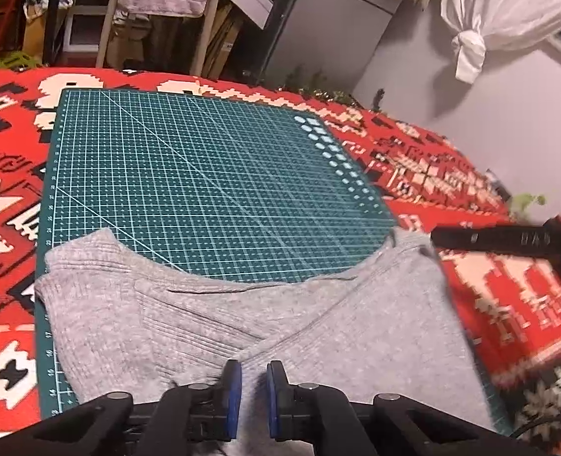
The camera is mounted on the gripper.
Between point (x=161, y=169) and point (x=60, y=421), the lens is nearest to point (x=60, y=421).
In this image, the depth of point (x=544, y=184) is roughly 1057 millimeters.
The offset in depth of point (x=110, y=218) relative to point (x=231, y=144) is -111 millimeters.
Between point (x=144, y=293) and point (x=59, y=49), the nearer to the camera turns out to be point (x=144, y=293).
